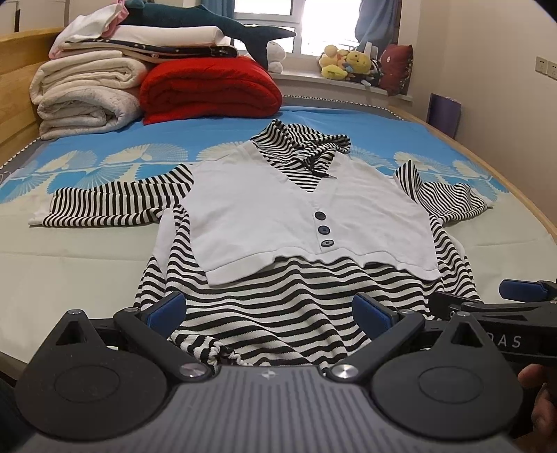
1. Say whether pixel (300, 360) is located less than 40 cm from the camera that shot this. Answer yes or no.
yes
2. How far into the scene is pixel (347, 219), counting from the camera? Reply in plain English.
Relative to the camera, pixel (347, 219) sits at a depth of 45.2 cm.
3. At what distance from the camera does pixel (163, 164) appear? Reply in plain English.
The distance between the lens and pixel (163, 164) is 61.0 cm.
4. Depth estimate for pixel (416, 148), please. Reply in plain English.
Along the camera's viewing axis, pixel (416, 148) is 85.9 cm out.
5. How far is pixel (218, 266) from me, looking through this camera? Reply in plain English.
The camera sees pixel (218, 266) at a depth of 33.1 cm.
